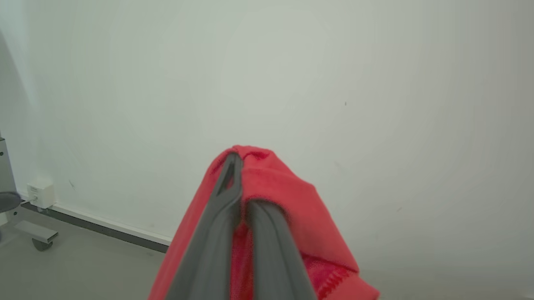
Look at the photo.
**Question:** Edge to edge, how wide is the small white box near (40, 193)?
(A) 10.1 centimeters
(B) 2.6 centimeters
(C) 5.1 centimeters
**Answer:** (A)

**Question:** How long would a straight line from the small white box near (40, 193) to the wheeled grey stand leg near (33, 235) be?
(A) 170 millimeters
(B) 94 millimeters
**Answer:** (A)

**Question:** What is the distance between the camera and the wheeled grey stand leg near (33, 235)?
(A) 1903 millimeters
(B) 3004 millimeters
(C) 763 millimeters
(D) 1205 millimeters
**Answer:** (C)

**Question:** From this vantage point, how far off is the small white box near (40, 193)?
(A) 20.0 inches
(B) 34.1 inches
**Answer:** (B)

